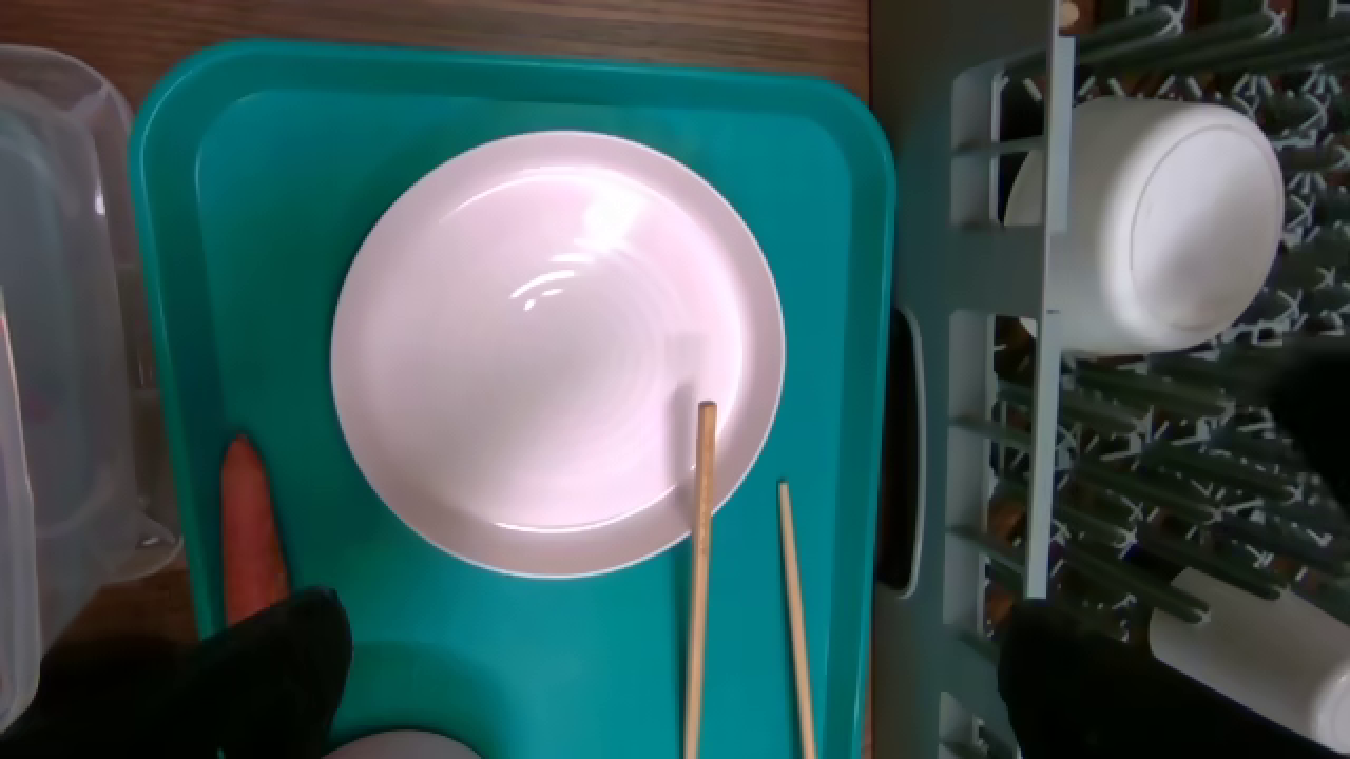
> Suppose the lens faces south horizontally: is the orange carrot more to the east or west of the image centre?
east
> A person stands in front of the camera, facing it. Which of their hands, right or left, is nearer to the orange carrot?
right
